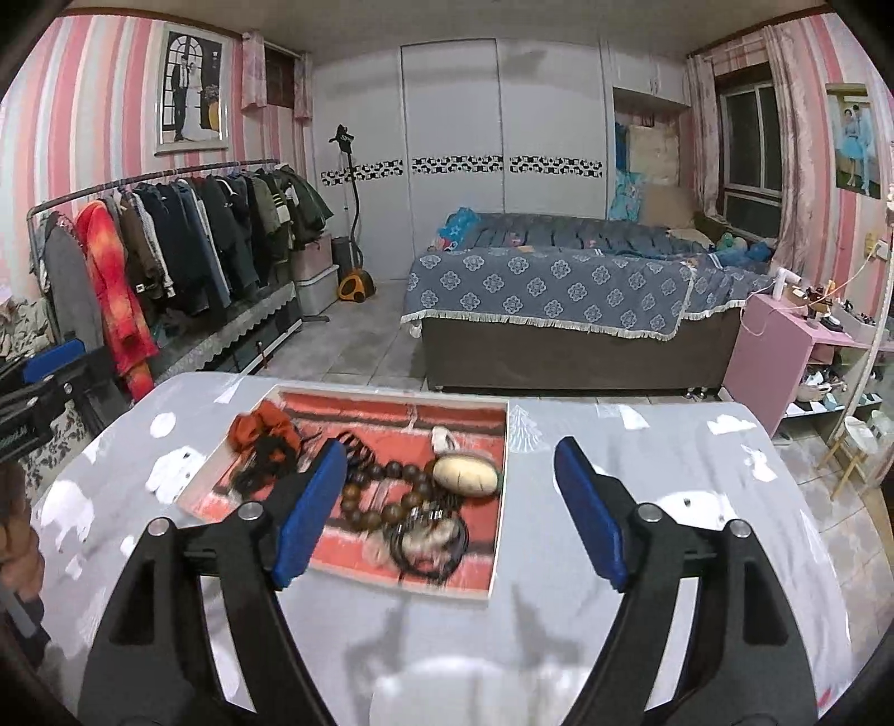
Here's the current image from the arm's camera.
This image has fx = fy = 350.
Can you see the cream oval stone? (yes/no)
yes
